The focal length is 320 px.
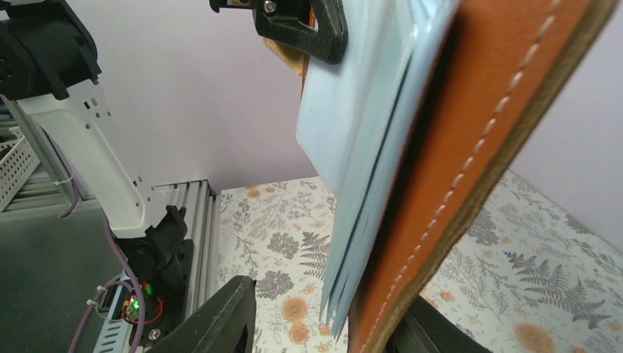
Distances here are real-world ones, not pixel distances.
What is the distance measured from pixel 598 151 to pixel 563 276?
0.242 m

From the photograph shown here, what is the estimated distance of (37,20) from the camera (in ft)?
0.984

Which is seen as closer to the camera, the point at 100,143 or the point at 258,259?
the point at 100,143

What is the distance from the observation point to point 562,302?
1.571 feet

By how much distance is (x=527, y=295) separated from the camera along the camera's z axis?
0.492m

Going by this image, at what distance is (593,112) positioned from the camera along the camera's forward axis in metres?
0.567

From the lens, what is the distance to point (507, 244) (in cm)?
57.9

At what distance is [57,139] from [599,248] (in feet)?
2.770

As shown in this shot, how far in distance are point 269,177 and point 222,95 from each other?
0.239 metres

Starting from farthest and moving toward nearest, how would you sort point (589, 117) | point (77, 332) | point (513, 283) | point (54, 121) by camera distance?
point (589, 117)
point (513, 283)
point (77, 332)
point (54, 121)

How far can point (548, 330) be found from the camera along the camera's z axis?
44.4 centimetres

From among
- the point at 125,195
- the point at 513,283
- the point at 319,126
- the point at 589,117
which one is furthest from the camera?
the point at 589,117

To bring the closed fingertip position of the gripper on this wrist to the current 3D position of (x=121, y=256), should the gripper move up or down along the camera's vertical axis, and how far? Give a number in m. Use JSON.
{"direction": "down", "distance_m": 0.070}

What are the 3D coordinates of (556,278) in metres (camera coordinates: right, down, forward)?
(0.403, 0.163, 0.516)

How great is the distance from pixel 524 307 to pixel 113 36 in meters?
0.834

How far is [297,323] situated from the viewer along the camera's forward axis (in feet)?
1.531

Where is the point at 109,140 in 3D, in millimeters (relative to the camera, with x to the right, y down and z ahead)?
(-235, -45, 362)

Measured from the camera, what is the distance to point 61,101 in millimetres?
313

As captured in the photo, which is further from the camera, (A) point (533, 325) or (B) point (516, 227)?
(B) point (516, 227)

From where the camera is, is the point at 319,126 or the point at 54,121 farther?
the point at 54,121

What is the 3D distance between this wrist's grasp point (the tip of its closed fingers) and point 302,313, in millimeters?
421

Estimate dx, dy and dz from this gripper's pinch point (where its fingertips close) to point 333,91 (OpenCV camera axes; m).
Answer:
(0.007, -0.073, 0.046)

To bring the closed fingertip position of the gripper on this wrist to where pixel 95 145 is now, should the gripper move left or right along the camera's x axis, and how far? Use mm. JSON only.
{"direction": "left", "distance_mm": 244}

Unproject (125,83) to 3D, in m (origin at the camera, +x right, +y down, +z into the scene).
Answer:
(-0.374, -0.191, 0.624)

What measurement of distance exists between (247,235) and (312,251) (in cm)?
13.8

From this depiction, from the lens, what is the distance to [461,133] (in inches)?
1.76

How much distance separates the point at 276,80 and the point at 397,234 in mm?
661
